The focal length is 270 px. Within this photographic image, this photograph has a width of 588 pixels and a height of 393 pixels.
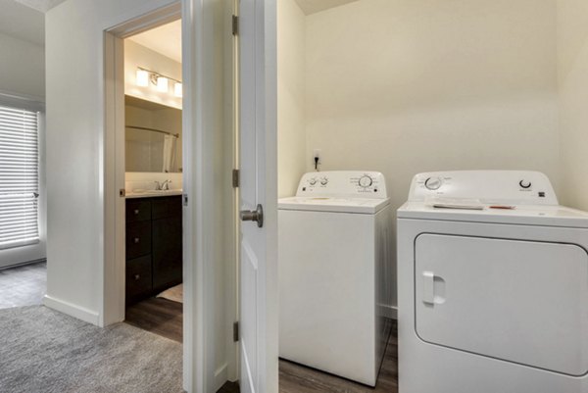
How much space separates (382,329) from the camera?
161 cm

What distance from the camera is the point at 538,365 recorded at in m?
1.01

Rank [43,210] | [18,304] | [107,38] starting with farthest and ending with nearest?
[43,210]
[18,304]
[107,38]

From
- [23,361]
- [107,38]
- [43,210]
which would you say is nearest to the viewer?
[23,361]

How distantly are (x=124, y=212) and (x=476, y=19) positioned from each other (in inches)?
107

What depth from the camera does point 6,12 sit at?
2510 mm

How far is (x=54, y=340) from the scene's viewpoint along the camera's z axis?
5.55 feet

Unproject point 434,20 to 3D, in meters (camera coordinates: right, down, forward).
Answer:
(0.96, -1.21, 1.84)

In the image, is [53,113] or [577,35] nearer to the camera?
[577,35]

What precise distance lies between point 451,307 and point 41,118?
455cm

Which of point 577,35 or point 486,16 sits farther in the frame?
point 486,16

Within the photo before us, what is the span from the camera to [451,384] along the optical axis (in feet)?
3.67

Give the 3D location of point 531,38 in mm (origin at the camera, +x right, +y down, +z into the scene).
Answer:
(1427, -948, 1616)

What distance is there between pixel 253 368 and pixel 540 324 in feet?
3.49

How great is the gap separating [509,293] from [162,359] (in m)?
1.75

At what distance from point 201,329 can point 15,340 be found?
4.72ft

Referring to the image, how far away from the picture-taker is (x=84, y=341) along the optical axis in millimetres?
1677

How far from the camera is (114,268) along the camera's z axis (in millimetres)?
1841

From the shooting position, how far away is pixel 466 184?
1.57m

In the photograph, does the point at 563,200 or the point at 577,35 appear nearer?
the point at 577,35

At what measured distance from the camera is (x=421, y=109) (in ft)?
6.22

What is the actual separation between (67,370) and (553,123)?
3.04 m

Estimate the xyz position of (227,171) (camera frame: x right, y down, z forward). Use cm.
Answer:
(-32, -13, 132)
